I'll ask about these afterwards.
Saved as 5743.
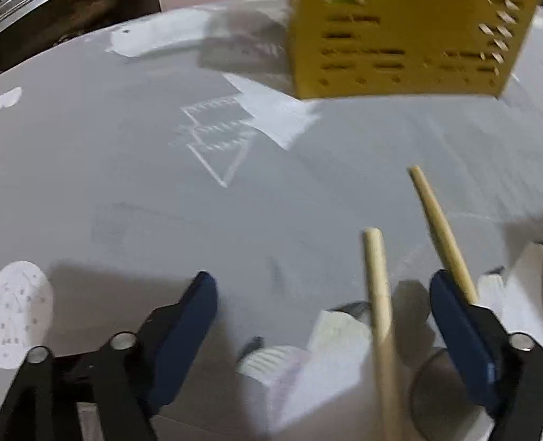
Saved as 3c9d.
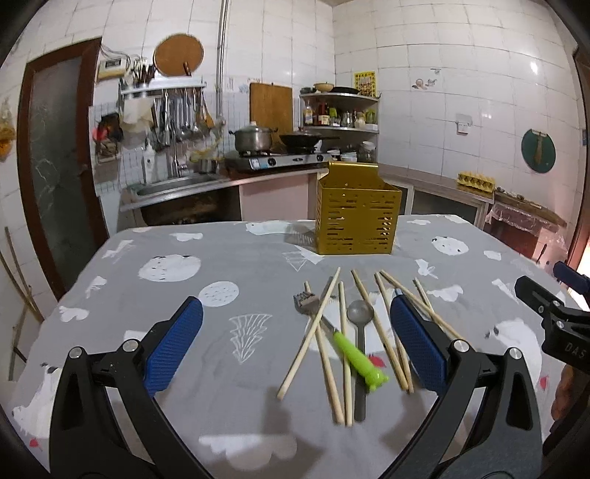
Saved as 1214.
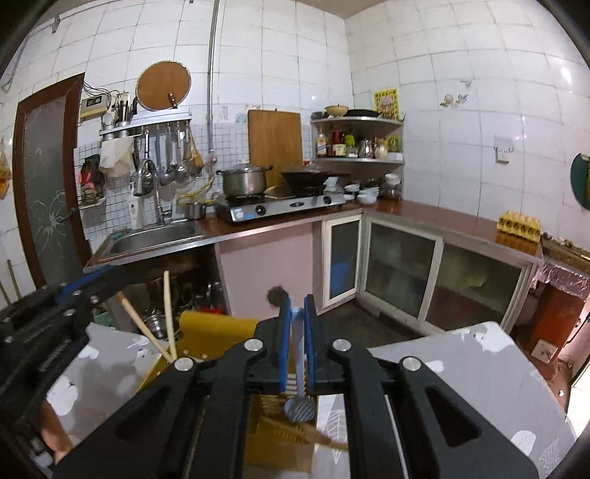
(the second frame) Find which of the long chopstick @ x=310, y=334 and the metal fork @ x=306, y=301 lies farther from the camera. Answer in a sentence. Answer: Between the long chopstick @ x=310, y=334 and the metal fork @ x=306, y=301, the object deeper in the scene is the metal fork.
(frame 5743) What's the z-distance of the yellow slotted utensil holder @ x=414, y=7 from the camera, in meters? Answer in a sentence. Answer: The estimated depth of the yellow slotted utensil holder @ x=414, y=7 from the camera is 0.131 meters.
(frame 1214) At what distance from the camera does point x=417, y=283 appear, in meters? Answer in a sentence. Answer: Point x=417, y=283 is at a depth of 1.143 meters.
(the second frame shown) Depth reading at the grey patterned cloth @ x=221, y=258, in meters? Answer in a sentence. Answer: The estimated depth of the grey patterned cloth @ x=221, y=258 from the camera is 0.398 meters.
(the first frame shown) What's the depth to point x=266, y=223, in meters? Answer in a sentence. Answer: The depth of point x=266, y=223 is 0.140 meters.
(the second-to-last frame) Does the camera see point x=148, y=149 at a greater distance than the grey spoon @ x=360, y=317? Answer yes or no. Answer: Yes.
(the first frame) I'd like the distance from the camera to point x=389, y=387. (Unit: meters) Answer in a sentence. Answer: Point x=389, y=387 has a depth from the camera of 0.101 meters.
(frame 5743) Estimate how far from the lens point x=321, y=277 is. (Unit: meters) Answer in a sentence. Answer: Looking through the camera, point x=321, y=277 is about 0.126 meters away.
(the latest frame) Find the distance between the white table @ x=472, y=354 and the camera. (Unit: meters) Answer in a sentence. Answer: From the lens, the white table @ x=472, y=354 is about 0.261 meters away.
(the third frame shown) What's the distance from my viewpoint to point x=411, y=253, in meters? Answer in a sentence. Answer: The distance from the camera to point x=411, y=253 comes out to 1.153 meters.
